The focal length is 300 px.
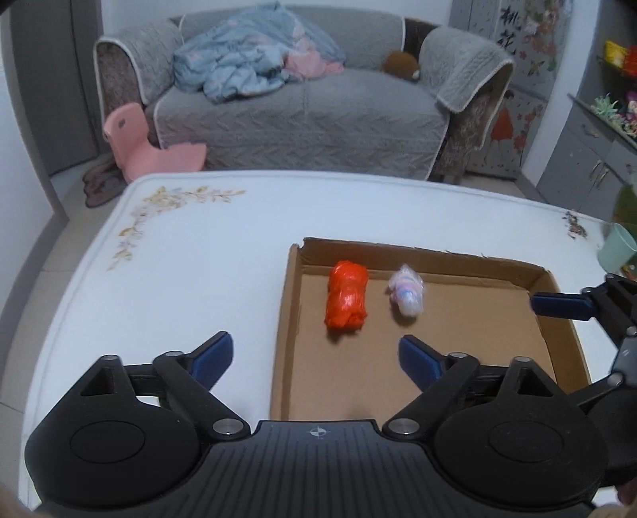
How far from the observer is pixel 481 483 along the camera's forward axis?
0.035 m

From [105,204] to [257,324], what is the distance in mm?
1367

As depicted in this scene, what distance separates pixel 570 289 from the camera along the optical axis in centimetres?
34.6

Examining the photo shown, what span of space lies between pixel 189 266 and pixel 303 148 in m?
0.865

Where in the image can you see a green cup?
(617, 253)

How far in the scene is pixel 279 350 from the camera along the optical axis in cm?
22.0

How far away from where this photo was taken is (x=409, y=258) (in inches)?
12.39

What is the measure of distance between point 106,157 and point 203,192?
1.659 m

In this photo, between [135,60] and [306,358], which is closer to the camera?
[306,358]

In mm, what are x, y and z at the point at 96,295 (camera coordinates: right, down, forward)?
(-269, 31, 287)

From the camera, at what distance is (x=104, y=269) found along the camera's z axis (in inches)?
12.31

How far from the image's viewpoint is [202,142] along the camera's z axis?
998 mm

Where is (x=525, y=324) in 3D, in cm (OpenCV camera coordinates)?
(25.6, 6.7, 29.6)

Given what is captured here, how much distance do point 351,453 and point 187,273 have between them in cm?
31.6

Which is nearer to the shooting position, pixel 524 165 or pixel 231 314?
pixel 231 314

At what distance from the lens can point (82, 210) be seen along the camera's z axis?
3.726ft

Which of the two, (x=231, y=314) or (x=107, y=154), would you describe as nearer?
(x=231, y=314)

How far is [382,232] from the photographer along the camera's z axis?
15.26 inches

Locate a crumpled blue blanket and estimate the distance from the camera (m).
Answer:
(243, 68), 0.904 m
